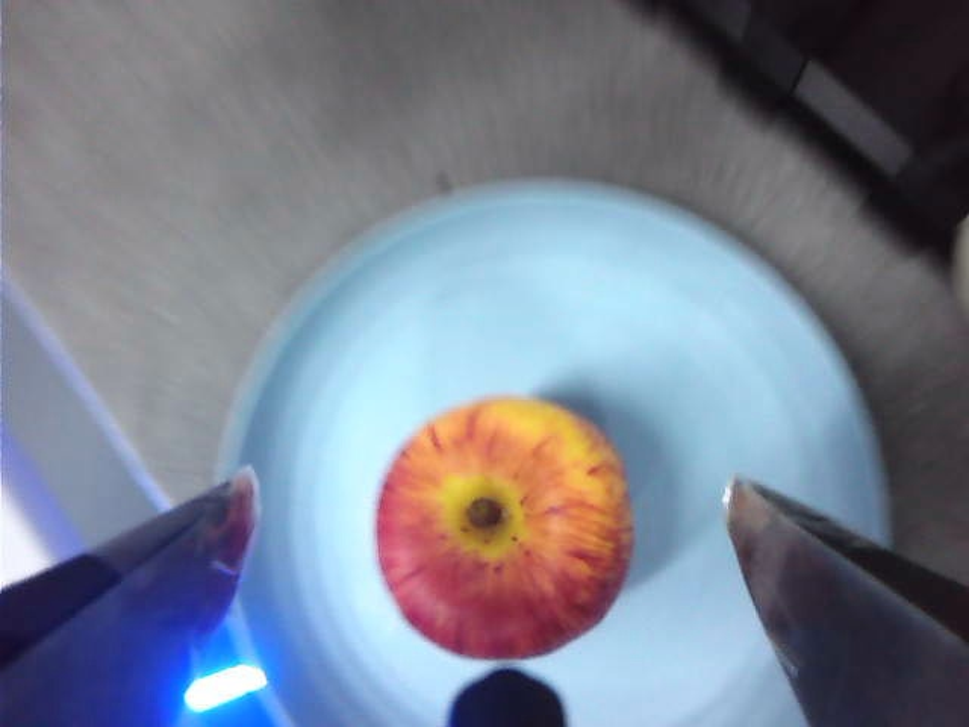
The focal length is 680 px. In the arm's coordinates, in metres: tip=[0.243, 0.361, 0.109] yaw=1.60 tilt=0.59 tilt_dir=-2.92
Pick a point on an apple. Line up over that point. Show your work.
Apple: pixel (506, 518)
Spot straight below the gripper: (509, 495)
Gap right in the image ≈ -0.001 m
Gap up in the image ≈ -0.006 m
Image right, in the arm's axes = (cos(yaw), sin(yaw)) = (cos(1.60), sin(1.60)) = (-0.029, 1.000)
Image up, in the arm's axes = (-sin(yaw), cos(yaw)) = (-1.000, -0.029)
Move = gap right * image right + gap up * image up = -0.001 * (-0.029, 1.000) + (-0.006) * (-1.000, -0.029) = (0.006, -0.001) m
Target = tip + move = (0.243, 0.361) + (0.006, -0.001) = (0.249, 0.360) m
Length of the move = sqrt(0.006^2 + (-0.001)^2) = 0.006 m
Lined up to begin with (within 0.02 m)? 0.006 < 0.02, so yes
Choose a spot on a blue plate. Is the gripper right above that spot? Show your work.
Blue plate: pixel (594, 299)
Spot straight below the gripper: (509, 495)
Gap right in the image ≈ 0.023 m
Gap up in the image ≈ 0.064 m
Image right, in the arm's axes = (cos(yaw), sin(yaw)) = (cos(1.60), sin(1.60)) = (-0.029, 1.000)
Image up, in the arm's axes = (-sin(yaw), cos(yaw)) = (-1.000, -0.029)
Move = gap right * image right + gap up * image up = 0.023 * (-0.029, 1.000) + 0.064 * (-1.000, -0.029) = (-0.065, 0.021) m
Target = tip + move = (0.243, 0.361) + (-0.065, 0.021) = (0.178, 0.382) m
Length of the move = sqrt((-0.065)^2 + 0.021^2) = 0.068 m
Lined up (within 0.02 m)? 0.068 >= 0.02, so no
